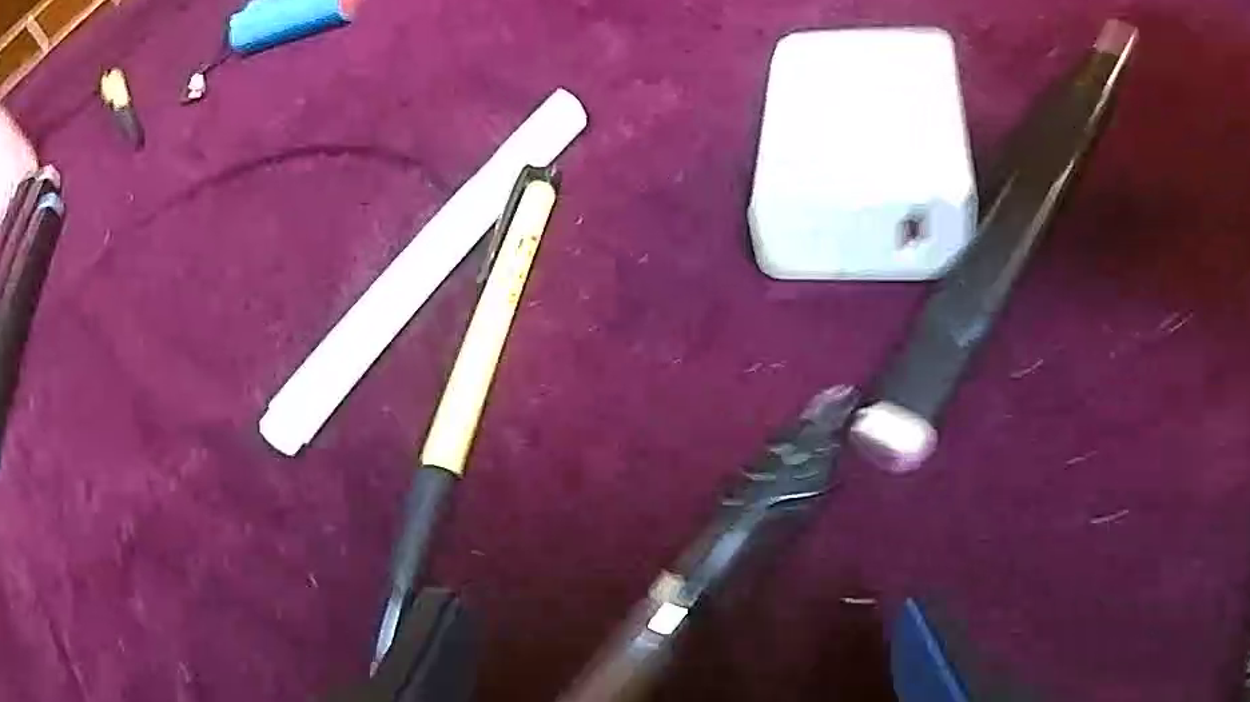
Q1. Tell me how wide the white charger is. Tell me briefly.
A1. The real-world width of the white charger is close to 46 millimeters.

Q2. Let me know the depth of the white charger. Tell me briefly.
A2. The white charger appears at a camera distance of 161 millimeters.

